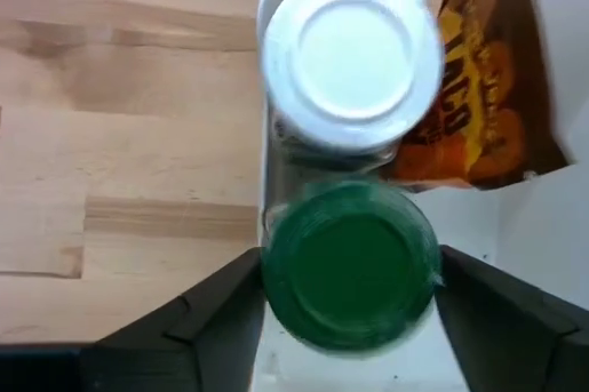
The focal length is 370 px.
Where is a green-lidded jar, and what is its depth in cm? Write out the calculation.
Location: (350, 265)
Edges: (294, 336), (405, 197)
Span in the image = sqrt((405 - 294)**2 + (336 - 197)**2) = 178 px
Actual span ~ 4.4 cm
Depth = focal length * actual span / span in the image = 370 * 4.4 / 178 = 9.1 cm
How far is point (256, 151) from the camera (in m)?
0.200
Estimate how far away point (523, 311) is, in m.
0.071
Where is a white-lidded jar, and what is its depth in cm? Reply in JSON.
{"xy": [350, 63], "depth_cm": 9.0}
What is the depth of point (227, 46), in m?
0.197
